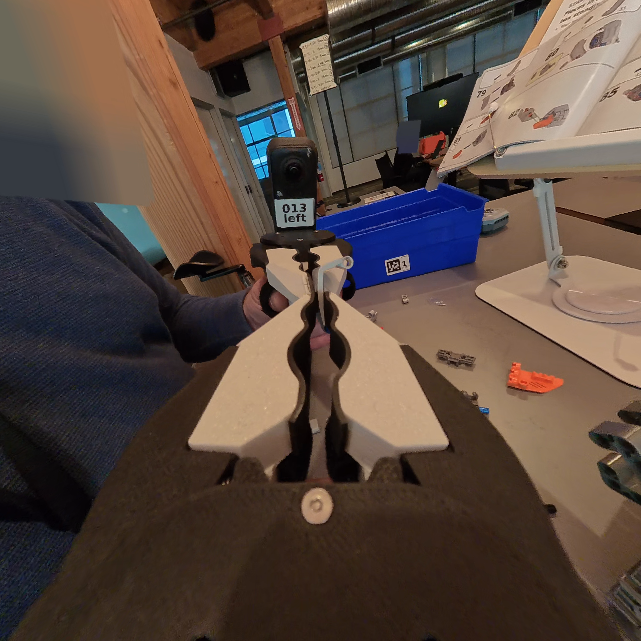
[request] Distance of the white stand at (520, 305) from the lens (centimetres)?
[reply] Around 33.6 centimetres.
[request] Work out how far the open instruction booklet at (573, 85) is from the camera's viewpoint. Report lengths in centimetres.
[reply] The open instruction booklet at (573, 85) sits about 23.7 centimetres away.
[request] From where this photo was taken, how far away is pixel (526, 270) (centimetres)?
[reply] I'd estimate 39.4 centimetres.
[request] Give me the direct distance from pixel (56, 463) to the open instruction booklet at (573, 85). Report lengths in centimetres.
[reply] Roughly 48.7 centimetres in a straight line.
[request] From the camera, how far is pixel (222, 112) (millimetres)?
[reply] Roughly 4625 millimetres from the viewpoint.
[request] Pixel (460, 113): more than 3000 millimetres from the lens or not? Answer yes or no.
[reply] yes
